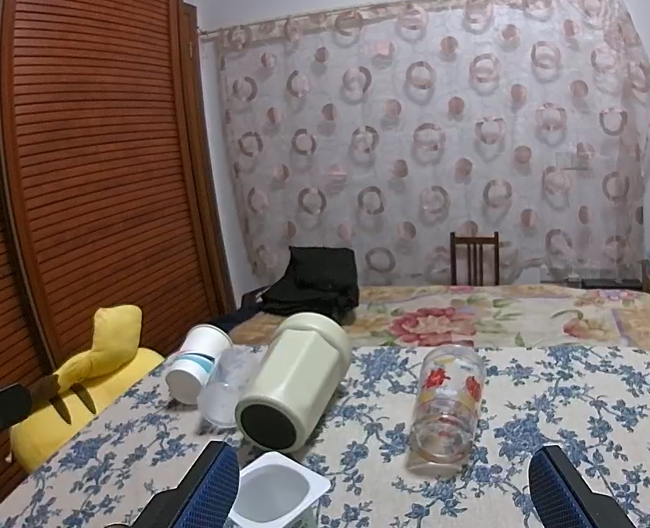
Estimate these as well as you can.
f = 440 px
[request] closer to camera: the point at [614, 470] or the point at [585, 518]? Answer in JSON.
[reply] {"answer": "point at [585, 518]"}
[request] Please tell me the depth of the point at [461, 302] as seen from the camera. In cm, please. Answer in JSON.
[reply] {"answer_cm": 138.7}
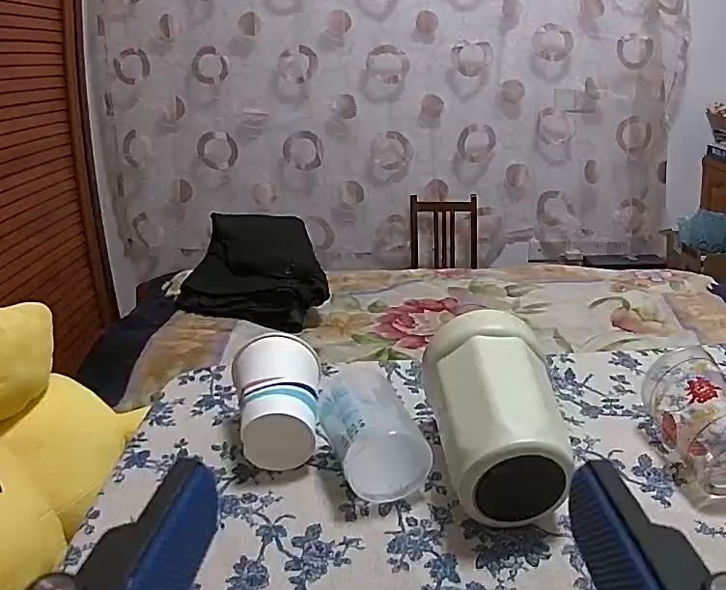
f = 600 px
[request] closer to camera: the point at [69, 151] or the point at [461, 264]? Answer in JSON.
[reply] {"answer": "point at [69, 151]"}
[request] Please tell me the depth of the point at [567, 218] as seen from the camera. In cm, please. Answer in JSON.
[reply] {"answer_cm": 215.1}
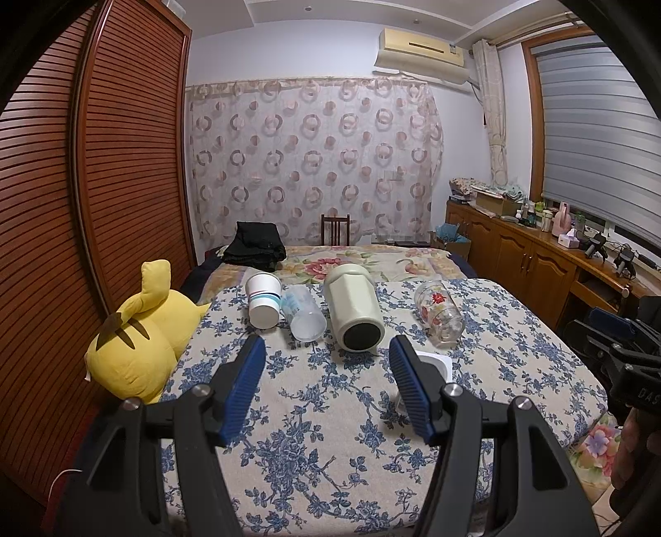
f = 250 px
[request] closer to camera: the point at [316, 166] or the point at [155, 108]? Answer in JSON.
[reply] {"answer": "point at [155, 108]"}
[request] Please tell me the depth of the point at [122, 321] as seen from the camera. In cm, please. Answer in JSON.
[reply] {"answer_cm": 45.1}
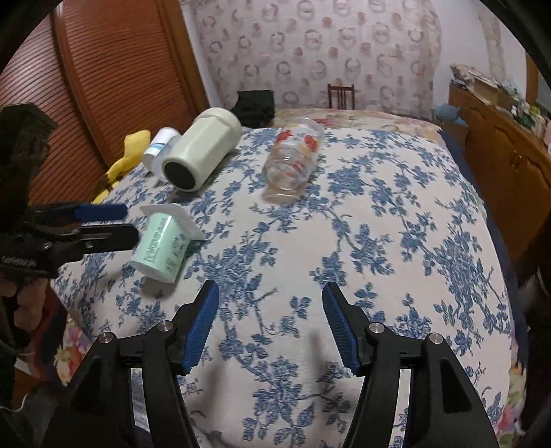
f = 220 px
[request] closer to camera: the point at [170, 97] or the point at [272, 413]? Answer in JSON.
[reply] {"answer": "point at [272, 413]"}
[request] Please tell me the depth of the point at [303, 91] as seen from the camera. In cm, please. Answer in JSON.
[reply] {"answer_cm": 173.3}
